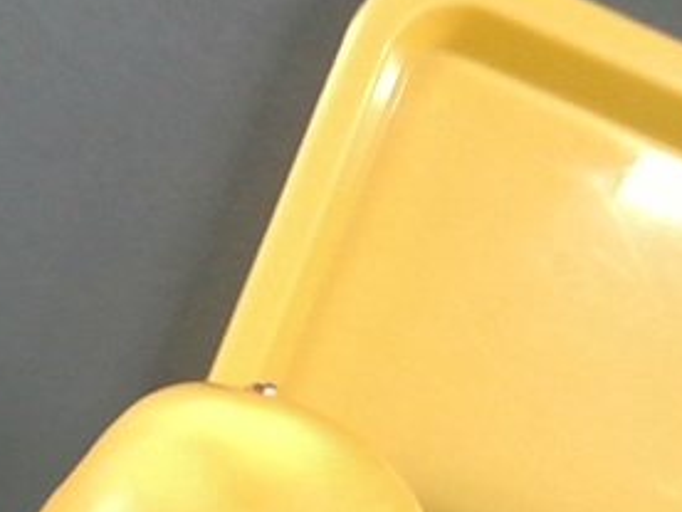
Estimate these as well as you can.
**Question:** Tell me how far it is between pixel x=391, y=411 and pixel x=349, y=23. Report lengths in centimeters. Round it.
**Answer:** roughly 13 cm

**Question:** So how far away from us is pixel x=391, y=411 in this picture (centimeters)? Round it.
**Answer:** It's roughly 32 cm from the lens.

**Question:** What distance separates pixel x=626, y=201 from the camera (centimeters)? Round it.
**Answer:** It's about 32 cm away.

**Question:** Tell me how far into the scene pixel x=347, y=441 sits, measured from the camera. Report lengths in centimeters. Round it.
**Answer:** It's about 16 cm away.

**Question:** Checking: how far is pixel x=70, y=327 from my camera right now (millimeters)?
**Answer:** The camera is 308 mm from pixel x=70, y=327.

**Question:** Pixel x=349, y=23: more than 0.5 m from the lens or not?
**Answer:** no

